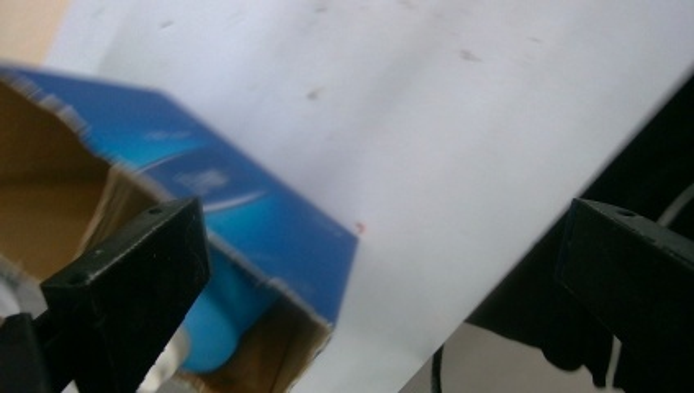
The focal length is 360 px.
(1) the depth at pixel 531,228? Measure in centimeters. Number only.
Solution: 34.1
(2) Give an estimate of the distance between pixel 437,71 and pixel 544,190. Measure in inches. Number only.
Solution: 5.9
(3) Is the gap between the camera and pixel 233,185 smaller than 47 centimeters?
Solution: Yep
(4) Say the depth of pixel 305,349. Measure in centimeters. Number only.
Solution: 22.0
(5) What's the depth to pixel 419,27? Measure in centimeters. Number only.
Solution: 31.4
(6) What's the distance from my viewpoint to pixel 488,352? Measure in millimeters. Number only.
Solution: 954
